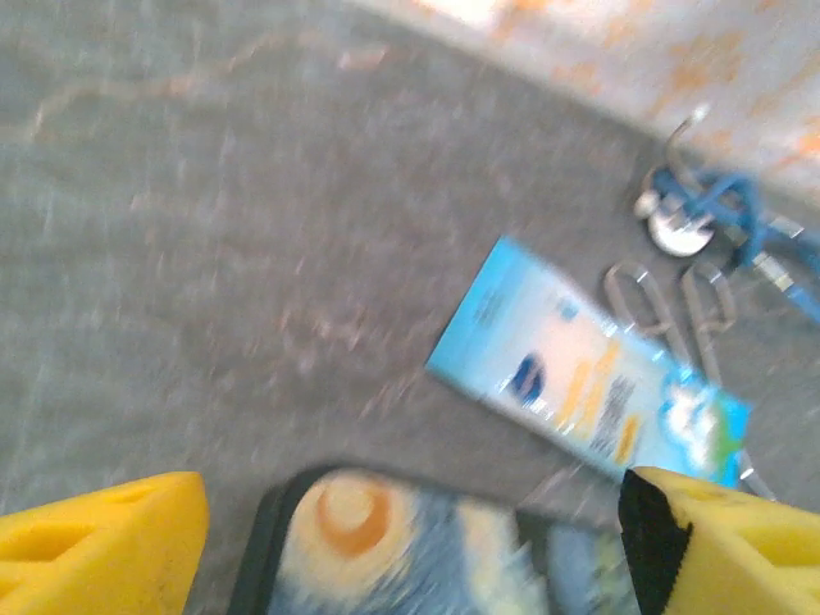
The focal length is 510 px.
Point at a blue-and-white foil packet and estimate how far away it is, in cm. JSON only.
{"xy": [528, 346], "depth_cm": 25.2}
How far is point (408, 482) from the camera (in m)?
0.216
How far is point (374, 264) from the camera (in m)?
0.248
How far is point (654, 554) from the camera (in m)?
0.080
